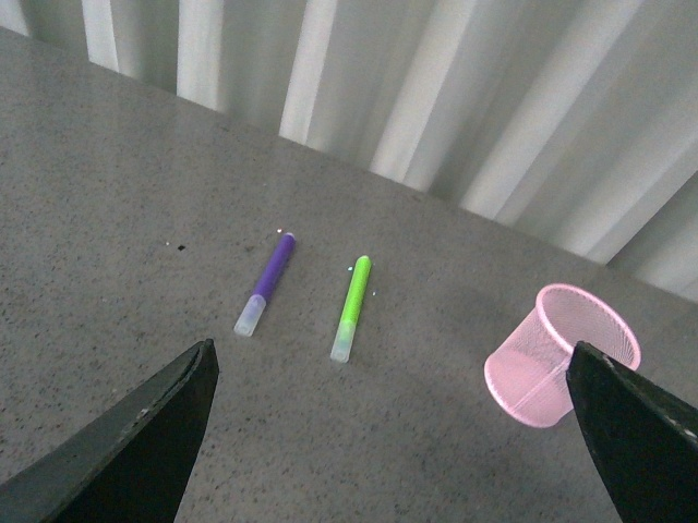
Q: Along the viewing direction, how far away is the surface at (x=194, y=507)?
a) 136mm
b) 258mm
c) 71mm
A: b
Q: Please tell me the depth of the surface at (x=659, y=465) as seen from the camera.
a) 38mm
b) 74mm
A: b
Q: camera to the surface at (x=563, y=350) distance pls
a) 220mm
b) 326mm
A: b
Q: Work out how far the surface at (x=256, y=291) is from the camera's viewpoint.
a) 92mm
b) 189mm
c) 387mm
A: c
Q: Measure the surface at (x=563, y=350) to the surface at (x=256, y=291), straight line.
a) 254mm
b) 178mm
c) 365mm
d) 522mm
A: a
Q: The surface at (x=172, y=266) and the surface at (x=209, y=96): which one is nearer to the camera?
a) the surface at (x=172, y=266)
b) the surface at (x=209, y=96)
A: a
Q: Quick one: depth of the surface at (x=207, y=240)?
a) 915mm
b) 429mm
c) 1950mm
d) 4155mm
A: b
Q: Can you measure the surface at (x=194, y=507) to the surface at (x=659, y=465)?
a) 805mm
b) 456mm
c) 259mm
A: c
